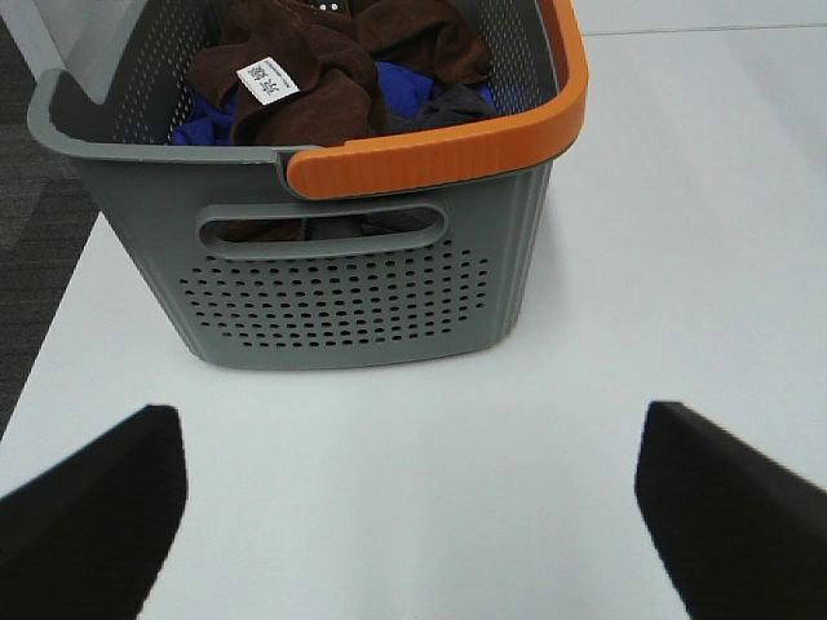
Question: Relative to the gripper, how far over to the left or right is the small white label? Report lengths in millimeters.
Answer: 89 millimeters left

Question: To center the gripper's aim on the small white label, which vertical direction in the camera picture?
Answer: Up

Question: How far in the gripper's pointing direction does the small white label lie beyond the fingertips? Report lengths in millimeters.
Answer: About 333 millimeters

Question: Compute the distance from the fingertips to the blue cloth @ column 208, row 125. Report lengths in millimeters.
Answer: About 404 millimeters

